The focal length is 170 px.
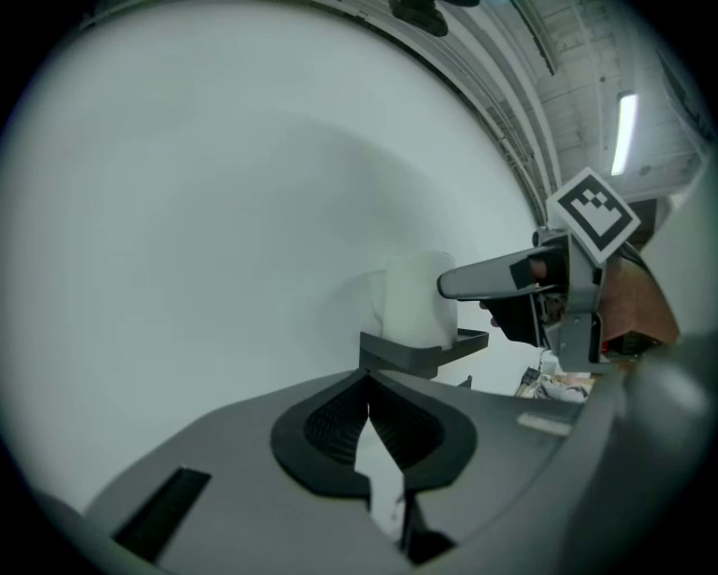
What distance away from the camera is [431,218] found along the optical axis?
0.307m

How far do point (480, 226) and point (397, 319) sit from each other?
1.555 feet

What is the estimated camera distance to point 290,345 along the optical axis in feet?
0.572

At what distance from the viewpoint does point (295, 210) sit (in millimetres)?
184

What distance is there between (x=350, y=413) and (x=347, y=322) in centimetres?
12.9

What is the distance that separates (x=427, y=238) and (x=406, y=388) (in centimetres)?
27.8

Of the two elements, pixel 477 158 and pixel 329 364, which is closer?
pixel 329 364

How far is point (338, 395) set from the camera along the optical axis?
74 millimetres

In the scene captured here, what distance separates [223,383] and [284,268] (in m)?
0.142

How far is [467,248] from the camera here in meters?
0.374

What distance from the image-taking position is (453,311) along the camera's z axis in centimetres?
17.1

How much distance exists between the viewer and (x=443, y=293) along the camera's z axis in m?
0.140

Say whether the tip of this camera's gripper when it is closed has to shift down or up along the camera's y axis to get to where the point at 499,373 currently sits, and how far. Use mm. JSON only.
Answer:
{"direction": "down", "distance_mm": 270}

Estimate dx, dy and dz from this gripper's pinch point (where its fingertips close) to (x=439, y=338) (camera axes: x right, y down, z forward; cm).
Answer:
(7.4, 0.1, 5.3)

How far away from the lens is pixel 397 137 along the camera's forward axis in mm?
288

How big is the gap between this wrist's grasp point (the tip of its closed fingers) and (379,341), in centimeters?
7.6

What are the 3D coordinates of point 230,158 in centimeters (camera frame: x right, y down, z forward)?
(-15.6, -15.4, 14.4)

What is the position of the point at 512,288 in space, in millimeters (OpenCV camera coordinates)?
(114, 1, 102)

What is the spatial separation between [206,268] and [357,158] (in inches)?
10.12

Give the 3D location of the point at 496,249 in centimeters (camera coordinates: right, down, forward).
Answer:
(48.1, -13.1, 49.8)

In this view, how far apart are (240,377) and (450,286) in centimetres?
22.7

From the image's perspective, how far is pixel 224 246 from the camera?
0.146m

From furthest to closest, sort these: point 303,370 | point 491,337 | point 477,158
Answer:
point 477,158 → point 491,337 → point 303,370

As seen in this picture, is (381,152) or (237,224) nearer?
(237,224)

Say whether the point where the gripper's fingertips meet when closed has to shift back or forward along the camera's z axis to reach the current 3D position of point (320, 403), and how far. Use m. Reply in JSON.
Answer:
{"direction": "back", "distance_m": 0.045}

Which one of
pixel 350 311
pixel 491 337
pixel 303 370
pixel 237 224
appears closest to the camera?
pixel 237 224

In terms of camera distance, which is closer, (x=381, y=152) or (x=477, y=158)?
(x=381, y=152)
